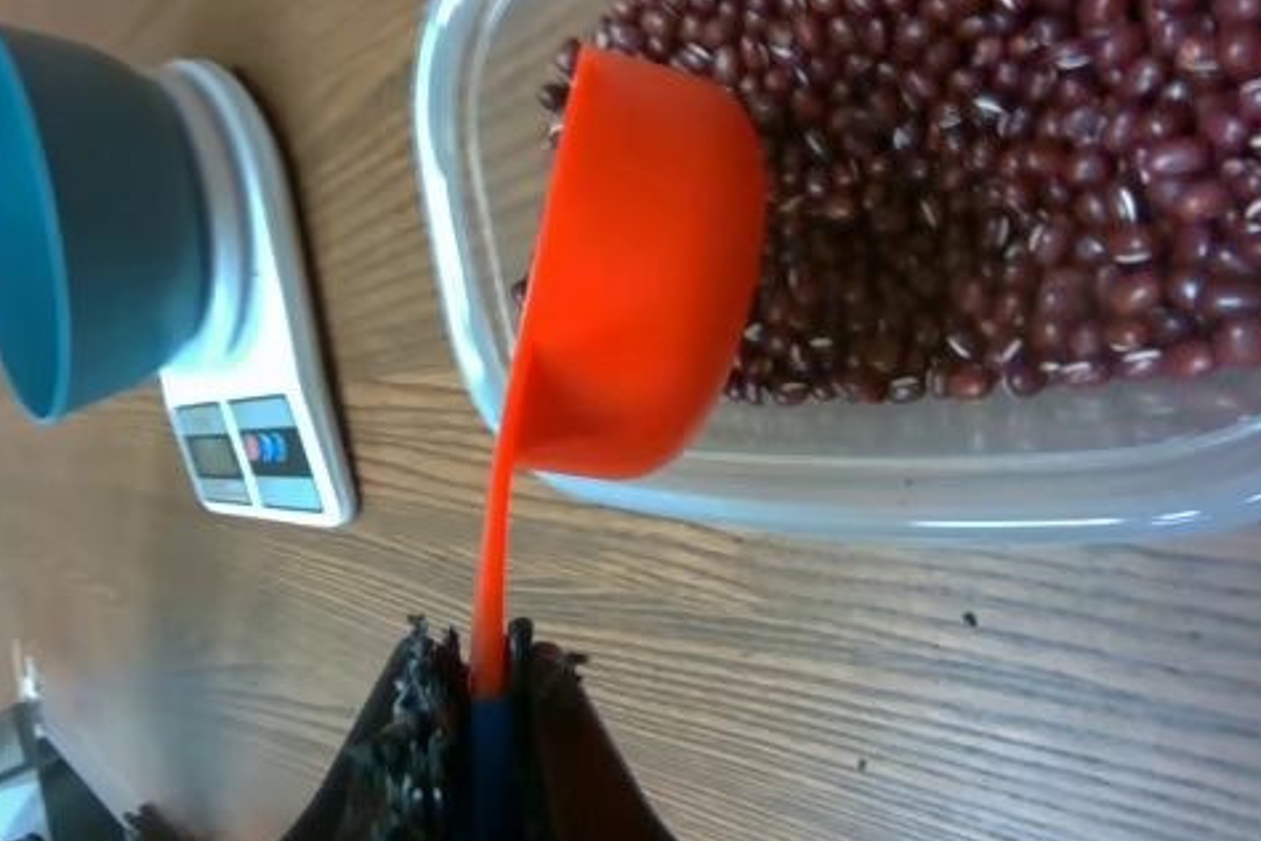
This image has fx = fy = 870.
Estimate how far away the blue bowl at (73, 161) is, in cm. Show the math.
Actual size ≈ 13.7 cm
Opposite edges: (50, 37), (113, 391)
Size in the image = √((113 - 50)² + (391 - 37)²) = 360 px
Distance = focal length × actual size / size in the image = 870 × 13.7 / 360 = 33.1 cm
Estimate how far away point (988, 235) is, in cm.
15.1
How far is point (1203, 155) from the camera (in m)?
0.124
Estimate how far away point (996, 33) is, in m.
0.150
